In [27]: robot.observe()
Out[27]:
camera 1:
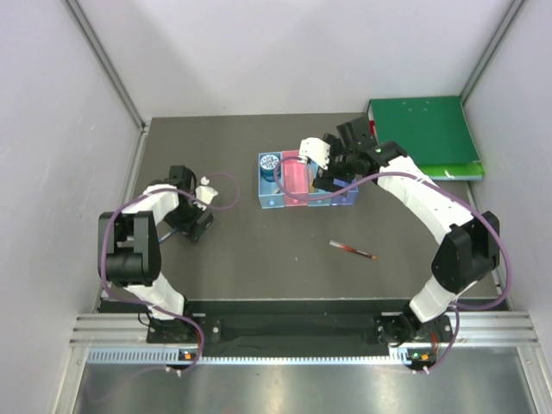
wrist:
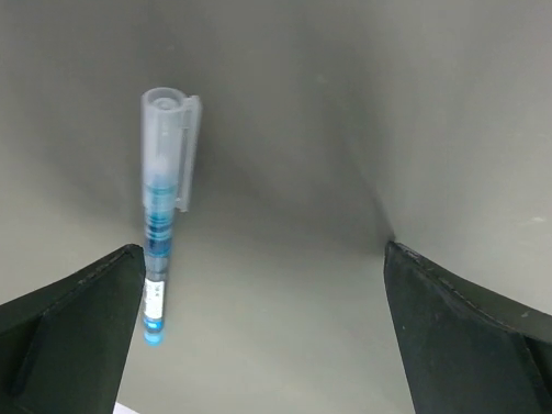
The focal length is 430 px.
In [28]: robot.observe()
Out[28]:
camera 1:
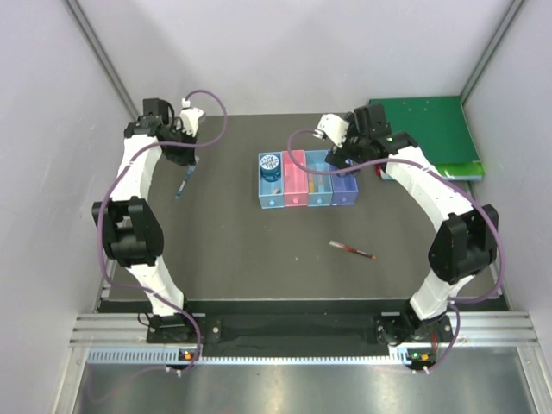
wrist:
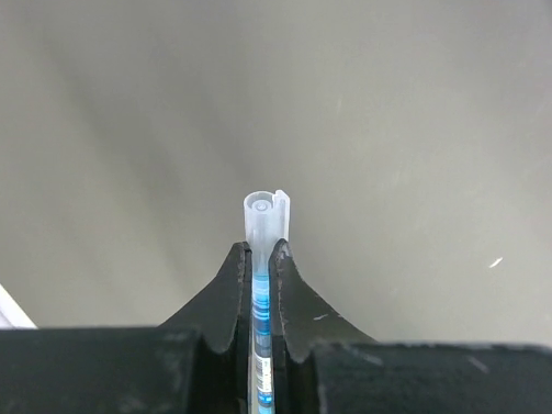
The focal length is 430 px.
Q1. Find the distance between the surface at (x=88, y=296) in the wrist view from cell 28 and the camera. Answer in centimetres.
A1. Approx. 31.7 centimeters.

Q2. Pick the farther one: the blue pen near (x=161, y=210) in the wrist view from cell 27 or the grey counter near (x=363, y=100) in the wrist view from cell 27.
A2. The blue pen.

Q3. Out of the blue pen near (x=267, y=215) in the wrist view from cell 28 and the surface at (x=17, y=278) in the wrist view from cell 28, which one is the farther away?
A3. The surface at (x=17, y=278) in the wrist view from cell 28.

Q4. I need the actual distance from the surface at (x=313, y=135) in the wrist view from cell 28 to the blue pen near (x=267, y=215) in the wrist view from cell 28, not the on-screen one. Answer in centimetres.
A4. Approx. 14.7 centimeters.

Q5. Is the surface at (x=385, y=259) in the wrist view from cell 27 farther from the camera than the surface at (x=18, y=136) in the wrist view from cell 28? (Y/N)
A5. N.

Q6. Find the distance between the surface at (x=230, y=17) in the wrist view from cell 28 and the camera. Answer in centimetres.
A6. Approx. 25.0 centimeters.

